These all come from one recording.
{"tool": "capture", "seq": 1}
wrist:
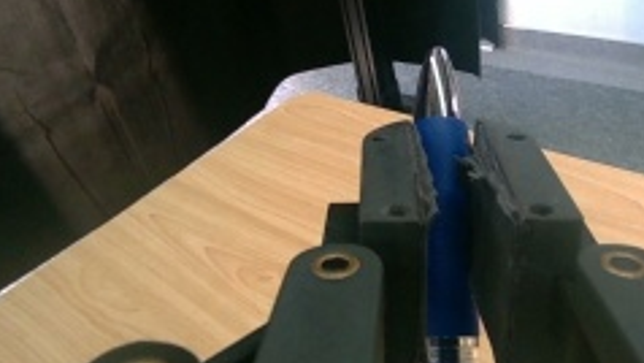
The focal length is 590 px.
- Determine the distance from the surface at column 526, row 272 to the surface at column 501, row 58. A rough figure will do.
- 1.9 metres
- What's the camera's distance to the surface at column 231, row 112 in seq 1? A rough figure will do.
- 1.4 metres
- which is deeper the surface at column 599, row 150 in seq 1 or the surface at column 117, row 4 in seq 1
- the surface at column 599, row 150 in seq 1
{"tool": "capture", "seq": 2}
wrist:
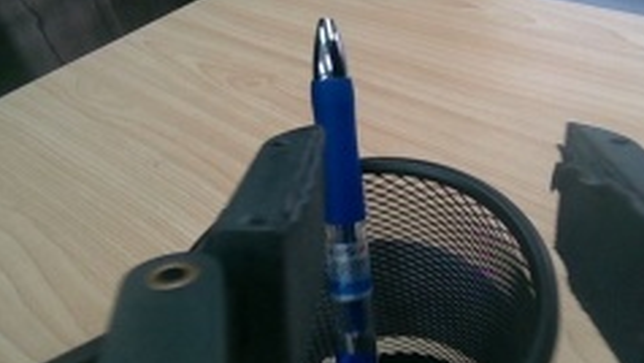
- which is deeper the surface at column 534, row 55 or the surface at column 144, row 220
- the surface at column 534, row 55
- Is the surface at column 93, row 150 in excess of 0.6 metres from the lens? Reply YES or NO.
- NO
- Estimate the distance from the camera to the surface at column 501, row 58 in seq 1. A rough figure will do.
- 1.8 metres
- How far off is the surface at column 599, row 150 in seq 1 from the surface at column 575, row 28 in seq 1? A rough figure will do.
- 0.5 metres
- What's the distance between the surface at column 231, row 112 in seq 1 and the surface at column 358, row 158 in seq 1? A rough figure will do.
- 1.0 metres
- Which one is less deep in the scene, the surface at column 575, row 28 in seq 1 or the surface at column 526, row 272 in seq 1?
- the surface at column 526, row 272 in seq 1
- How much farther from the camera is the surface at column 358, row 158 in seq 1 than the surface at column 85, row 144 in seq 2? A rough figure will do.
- 0.1 metres
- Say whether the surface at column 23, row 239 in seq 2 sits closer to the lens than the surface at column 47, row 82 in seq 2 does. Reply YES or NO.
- YES
